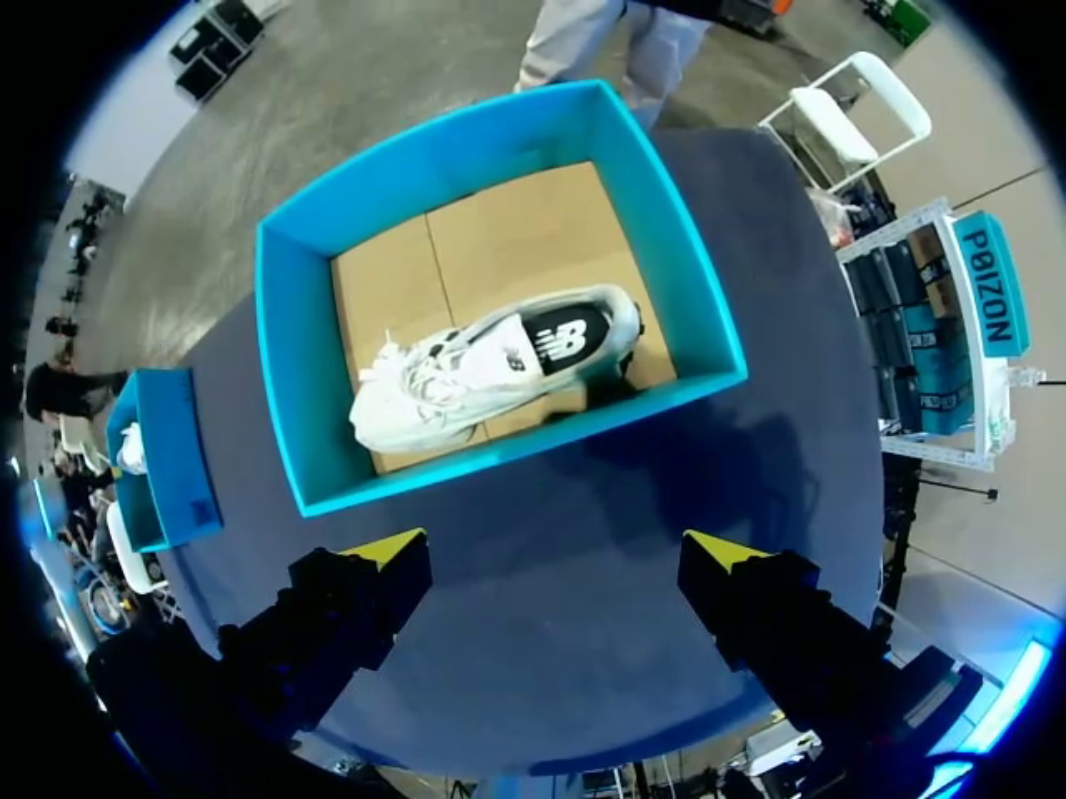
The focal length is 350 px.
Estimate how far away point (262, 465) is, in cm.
37.7
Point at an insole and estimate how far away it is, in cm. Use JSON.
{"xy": [568, 333], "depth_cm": 31.3}
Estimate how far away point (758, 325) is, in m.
0.356
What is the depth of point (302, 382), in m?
0.274
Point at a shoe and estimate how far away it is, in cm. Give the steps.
Position in the image: (423, 395)
Endpoints: (481, 320), (507, 411)
Size in the image = sqrt((507 - 481)**2 + (411 - 320)**2) = 95 px
Physical size ~ 7.5 cm
Distance = focal length * physical size / size in the image = 350 * 7.5 / 95 = 27.6 cm
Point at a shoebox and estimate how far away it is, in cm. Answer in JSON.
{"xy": [420, 187], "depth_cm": 30.5}
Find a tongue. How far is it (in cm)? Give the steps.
Position in the image: (502, 357)
Endpoints: (483, 332), (507, 386)
Size in the image = sqrt((507 - 483)**2 + (386 - 332)**2) = 59 px
Physical size ~ 4.6 cm
Distance = focal length * physical size / size in the image = 350 * 4.6 / 59 = 27.3 cm
